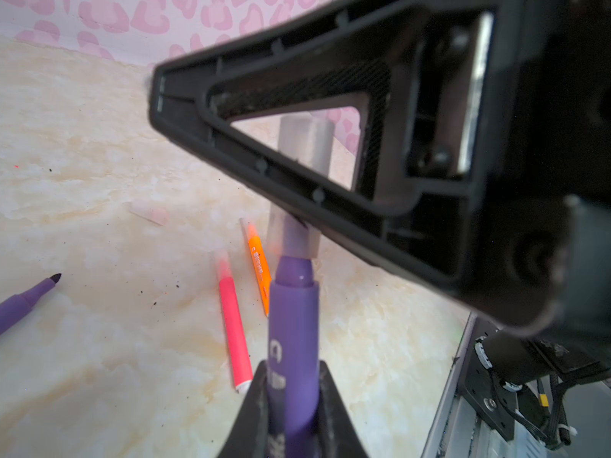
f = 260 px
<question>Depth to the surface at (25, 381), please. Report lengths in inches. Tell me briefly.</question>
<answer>Seen from the camera, the surface at (25, 381) lies at a depth of 5.9 in.</answer>
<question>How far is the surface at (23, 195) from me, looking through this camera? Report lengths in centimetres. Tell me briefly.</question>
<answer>In this image, the depth of the surface at (23, 195) is roughly 21.8 cm.</answer>
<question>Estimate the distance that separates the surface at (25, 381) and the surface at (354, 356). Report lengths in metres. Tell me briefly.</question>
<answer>Between the surface at (25, 381) and the surface at (354, 356), the distance is 0.271 m.</answer>
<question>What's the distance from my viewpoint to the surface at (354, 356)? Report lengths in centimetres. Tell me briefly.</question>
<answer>From the lens, the surface at (354, 356) is about 29.0 cm away.</answer>
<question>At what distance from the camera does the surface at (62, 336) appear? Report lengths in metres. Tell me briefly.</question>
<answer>From the lens, the surface at (62, 336) is about 0.172 m away.</answer>
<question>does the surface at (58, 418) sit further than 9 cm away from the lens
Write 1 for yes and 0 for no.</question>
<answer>1</answer>
